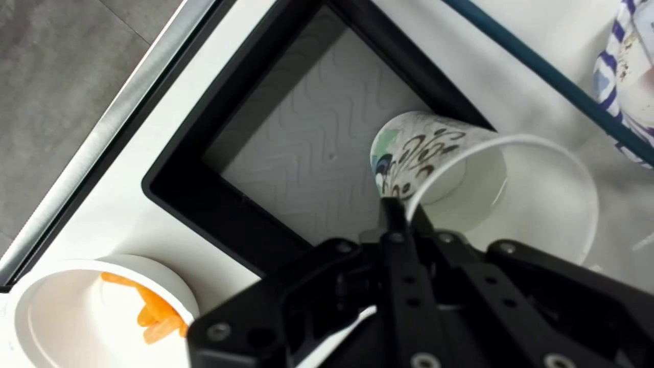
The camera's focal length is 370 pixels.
Query: Which lies at a shorter distance from the camera: the bowl at pixel <99, 317> or the spot at pixel <576, 96>?
Result: The spot at pixel <576, 96>.
Query: Which lies at a shorter distance from the camera: the spot at pixel <285, 57> or the cup at pixel <424, 153>?
Result: The cup at pixel <424, 153>.
Query: Which lies at a shorter distance from the camera: the spot at pixel <14, 228> or the spot at pixel <634, 204>?
Result: The spot at pixel <634, 204>.
